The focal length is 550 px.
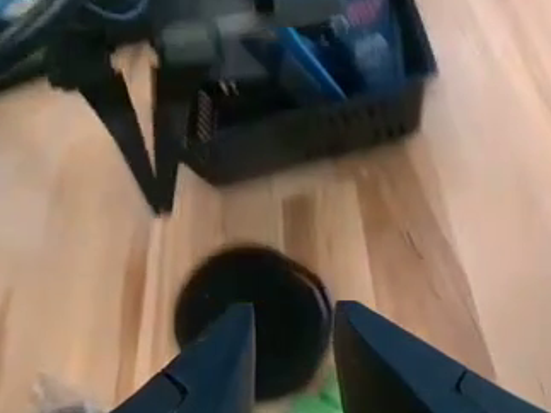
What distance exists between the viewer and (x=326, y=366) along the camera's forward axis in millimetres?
256

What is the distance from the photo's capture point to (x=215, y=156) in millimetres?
306

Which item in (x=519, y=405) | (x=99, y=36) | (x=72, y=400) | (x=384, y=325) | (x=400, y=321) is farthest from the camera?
(x=72, y=400)

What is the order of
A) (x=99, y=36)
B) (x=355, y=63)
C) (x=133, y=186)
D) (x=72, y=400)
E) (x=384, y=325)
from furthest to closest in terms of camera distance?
(x=133, y=186) → (x=355, y=63) → (x=72, y=400) → (x=99, y=36) → (x=384, y=325)

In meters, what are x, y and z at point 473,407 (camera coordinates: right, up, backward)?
(0.023, -0.023, -0.064)

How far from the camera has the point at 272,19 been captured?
23.3 cm

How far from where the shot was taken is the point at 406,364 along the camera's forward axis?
7.6 cm

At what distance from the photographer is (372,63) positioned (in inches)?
12.04

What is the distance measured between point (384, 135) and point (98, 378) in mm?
206

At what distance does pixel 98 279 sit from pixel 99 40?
16.9 cm

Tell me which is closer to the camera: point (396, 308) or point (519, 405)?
point (519, 405)

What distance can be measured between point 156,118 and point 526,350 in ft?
0.606

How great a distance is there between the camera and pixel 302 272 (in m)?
0.289

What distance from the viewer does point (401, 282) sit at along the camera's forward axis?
0.884 feet

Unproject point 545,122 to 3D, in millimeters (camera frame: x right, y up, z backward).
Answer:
(141, 44, -298)

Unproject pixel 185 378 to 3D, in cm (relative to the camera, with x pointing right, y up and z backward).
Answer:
(-1.2, -2.2, -7.1)

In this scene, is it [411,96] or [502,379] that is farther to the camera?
[411,96]

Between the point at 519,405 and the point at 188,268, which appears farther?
the point at 188,268

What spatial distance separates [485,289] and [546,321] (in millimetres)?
28

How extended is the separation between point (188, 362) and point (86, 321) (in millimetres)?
268

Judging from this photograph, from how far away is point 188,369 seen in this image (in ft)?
0.241

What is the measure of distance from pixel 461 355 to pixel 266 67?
0.195 metres

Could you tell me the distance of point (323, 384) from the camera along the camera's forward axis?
24.9 centimetres
